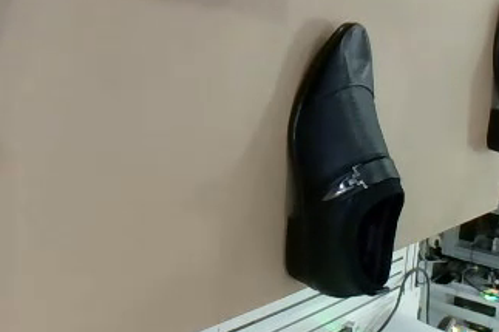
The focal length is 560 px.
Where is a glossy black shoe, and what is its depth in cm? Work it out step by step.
Pixel: (343, 173)
Endpoints: (343, 297), (350, 24)
Size in the image = sqrt((350 - 343)**2 + (297 - 24)**2) = 273 px
Actual size ~ 26.7 cm
Depth = focal length * actual size / size in the image = 560 * 26.7 / 273 = 54.8 cm
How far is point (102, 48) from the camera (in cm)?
36.3
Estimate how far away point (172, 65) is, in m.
0.41
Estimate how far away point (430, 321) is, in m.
2.94
